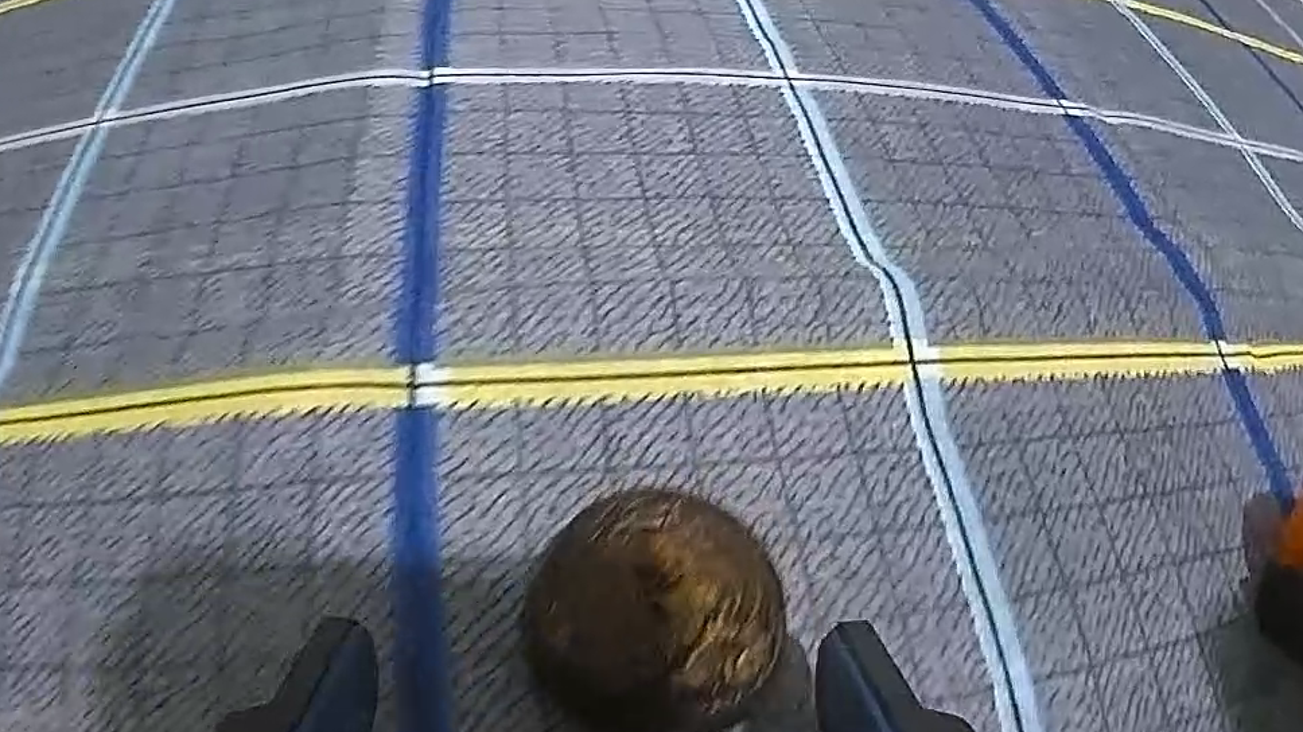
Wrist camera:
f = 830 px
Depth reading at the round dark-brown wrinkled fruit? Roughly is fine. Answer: Approximately 4 in.
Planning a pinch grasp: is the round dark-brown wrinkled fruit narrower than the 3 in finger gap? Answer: Yes.
